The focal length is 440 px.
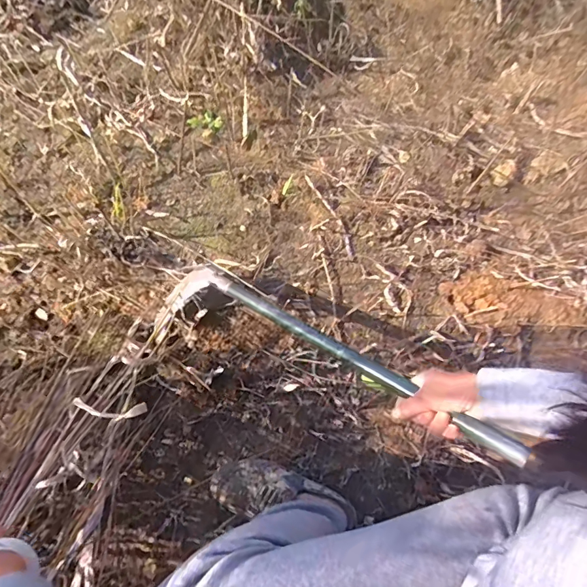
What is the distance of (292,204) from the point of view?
102.4 centimetres

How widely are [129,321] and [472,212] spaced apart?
2.693 ft

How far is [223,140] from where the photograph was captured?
1.08m

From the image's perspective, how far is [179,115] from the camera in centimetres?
111.2

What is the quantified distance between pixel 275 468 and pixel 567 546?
58.2 centimetres

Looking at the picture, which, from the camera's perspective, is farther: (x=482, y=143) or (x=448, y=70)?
(x=448, y=70)

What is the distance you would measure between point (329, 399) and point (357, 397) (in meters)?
0.06

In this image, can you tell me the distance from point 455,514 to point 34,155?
1147 millimetres

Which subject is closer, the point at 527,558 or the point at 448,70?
the point at 527,558

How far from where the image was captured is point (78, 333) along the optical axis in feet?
2.87

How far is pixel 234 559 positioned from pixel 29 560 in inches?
7.32

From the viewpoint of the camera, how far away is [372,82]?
1.25 m

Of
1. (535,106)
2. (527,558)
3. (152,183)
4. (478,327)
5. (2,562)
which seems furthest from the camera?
(535,106)

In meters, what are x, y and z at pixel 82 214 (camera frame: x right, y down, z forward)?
(-0.471, -0.177, 0.973)

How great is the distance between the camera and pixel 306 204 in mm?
1015

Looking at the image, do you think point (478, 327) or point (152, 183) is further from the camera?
point (152, 183)

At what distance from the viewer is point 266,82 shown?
1.19 meters

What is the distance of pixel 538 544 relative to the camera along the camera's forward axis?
269 mm

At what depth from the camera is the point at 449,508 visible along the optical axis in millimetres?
458

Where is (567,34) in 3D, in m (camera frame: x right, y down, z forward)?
(0.774, -0.729, 1.230)

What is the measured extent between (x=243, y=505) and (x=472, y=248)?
714mm

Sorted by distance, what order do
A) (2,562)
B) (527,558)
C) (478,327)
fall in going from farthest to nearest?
1. (478,327)
2. (2,562)
3. (527,558)

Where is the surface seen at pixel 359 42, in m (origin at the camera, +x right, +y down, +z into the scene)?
(0.200, -0.767, 1.330)
